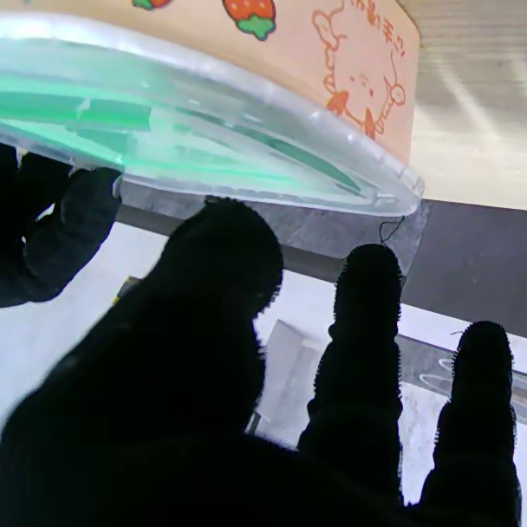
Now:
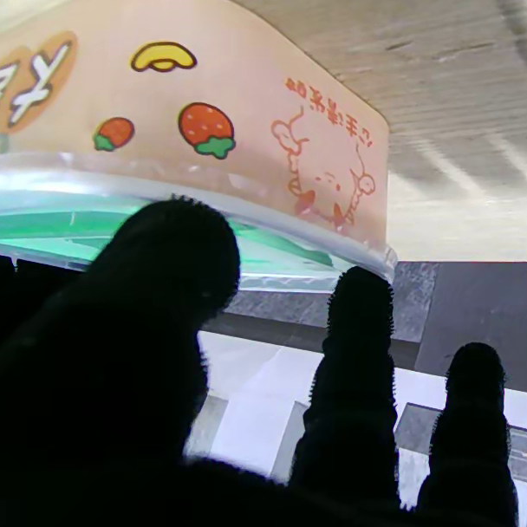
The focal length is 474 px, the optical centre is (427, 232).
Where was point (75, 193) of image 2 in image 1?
[109, 49]
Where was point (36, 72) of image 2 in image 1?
out of view
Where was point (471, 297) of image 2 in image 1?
[463, 239]
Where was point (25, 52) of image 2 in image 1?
out of view
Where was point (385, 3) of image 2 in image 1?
out of view
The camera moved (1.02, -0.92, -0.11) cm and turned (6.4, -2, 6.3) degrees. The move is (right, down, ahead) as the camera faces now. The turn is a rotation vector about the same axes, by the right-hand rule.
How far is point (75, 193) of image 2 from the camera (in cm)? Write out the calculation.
Same point in image 1: (109, 49)
Lens distortion: small
With the camera's turn undone = (109, 49) rotated by (-6.4, 2, -6.3) degrees = (128, 143)
Disparity in x = 128 - 75 = 53 px
Pixels from centre = 128 - 427 = -299 px
Depth = (focal length * move right - pixels from centre * move ahead) / disparity = (474 * 1.02 - (-299) * (-0.11)) / 53 = (483.48 - 32.89) / 53 = 450.59 / 53 = 8.5 cm
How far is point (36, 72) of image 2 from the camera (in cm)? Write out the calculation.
Same point in image 1: out of view, so can't triangulate
Estimated depth ~ 10.6 cm
